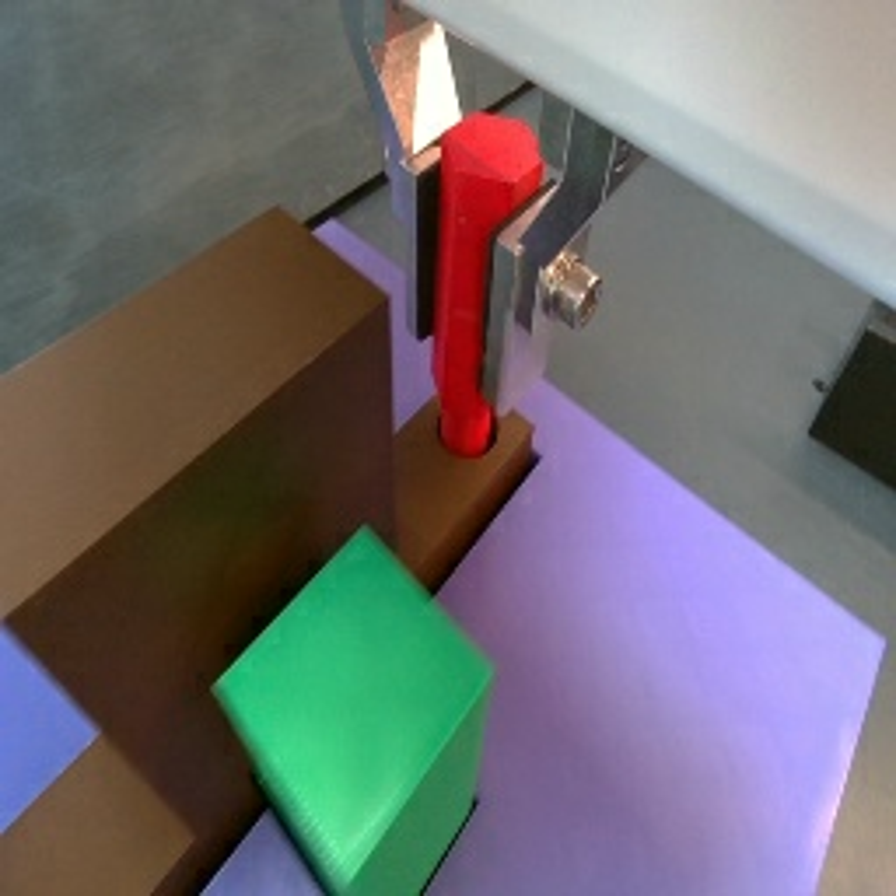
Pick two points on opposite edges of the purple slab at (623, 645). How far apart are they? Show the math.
Real size ≈ 10.8 cm
Edge pixels: (476, 640), (881, 654)
Apparent size = √((881 − 476)² + (654 − 640)²) = 405 px
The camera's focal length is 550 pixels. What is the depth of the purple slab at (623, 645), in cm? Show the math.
Distance from the camera = focal length × real size ÷ apparent size = 550 × 10.8 ÷ 405 = 14.7 cm
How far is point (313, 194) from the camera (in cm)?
33.5
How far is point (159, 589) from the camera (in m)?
0.074
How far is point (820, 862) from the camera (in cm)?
12.0
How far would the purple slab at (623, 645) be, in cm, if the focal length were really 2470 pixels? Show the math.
Distance from the camera = focal length × real size ÷ apparent size = 2470 × 10.8 ÷ 405 = 65.9 cm
